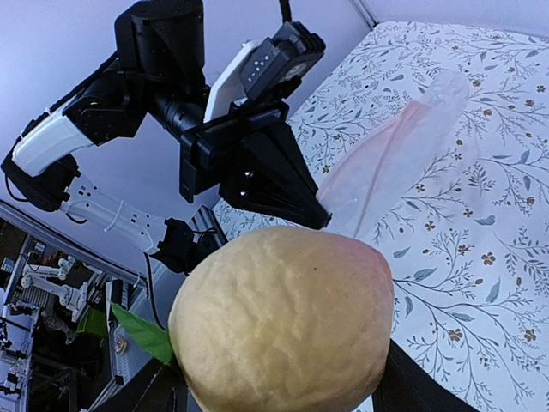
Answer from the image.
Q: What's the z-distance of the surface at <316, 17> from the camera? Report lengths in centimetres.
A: Approximately 66.9 centimetres.
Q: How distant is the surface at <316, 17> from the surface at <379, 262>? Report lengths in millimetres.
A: Approximately 781 millimetres.
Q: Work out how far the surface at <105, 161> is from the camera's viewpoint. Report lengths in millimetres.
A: Approximately 616 millimetres.
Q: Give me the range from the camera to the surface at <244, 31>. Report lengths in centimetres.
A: Approximately 61.8 centimetres.
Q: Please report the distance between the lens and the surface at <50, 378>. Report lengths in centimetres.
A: Approximately 218.4 centimetres.
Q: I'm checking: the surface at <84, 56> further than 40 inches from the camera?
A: No.
